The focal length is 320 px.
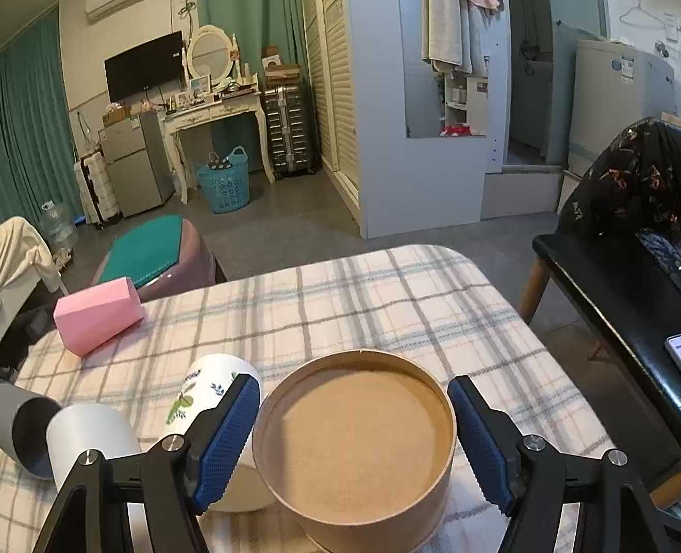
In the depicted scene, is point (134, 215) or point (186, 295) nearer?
point (186, 295)

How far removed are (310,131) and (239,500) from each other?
240.6cm

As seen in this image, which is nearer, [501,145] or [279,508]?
[279,508]

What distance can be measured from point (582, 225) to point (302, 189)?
5.842 feet

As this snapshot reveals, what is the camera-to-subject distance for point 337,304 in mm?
291

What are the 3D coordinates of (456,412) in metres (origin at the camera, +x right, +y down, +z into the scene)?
(0.041, 0.047, 0.099)

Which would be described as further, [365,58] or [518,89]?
[518,89]

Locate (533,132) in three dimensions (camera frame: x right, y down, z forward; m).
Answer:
(1.513, -1.183, 2.000)

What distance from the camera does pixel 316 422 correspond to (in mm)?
110

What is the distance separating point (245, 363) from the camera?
0.188 meters

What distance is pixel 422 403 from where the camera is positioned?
111 millimetres

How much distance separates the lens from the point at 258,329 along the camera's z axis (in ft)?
0.904

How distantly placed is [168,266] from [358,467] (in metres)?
0.504

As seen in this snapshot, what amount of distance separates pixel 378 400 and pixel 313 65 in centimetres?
249.4

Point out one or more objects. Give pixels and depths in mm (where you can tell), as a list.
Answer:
- white leaf-print cup (209, 387): 156 mm
- plain white cup (90, 438)
- pink box (95, 312): 254 mm
- grey cup (9, 424)
- plaid tablecloth (364, 305): 287 mm
- black bench (646, 316)

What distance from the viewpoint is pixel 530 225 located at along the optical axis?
57.78 inches

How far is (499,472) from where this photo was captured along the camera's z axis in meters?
0.061

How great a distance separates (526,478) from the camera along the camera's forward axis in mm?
57
